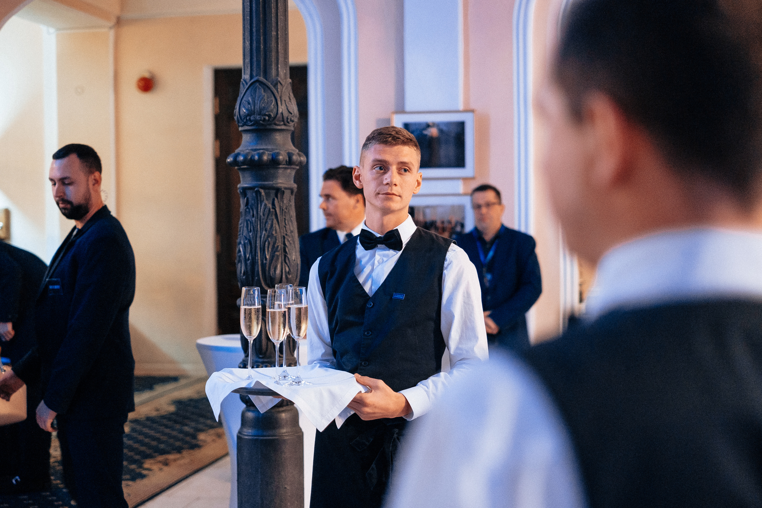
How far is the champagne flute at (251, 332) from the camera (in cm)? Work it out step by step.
Endpoints: (251, 287), (250, 379)
Real span ≈ 22.6 cm
Span in pixels = sqrt((251 - 250)^2 + (379 - 287)^2) = 92 px
Focal length ≈ 1120 px
Depth = focal length * real span / span in pixels = 1120 * 22.6 / 92 = 275.1 cm
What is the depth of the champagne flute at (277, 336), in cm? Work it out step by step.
Endpoints: (275, 288), (280, 384)
Real span ≈ 22.7 cm
Span in pixels = sqrt((280 - 275)^2 + (384 - 288)^2) = 96 px
Depth = focal length * real span / span in pixels = 1120 * 22.7 / 96 = 264.8 cm
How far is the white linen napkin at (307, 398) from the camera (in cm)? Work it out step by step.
Endpoints: (206, 382), (350, 401)
Real span ≈ 34.7 cm
Span in pixels = sqrt((350 - 206)^2 + (401 - 382)^2) = 145 px
Depth = focal length * real span / span in pixels = 1120 * 34.7 / 145 = 268.0 cm
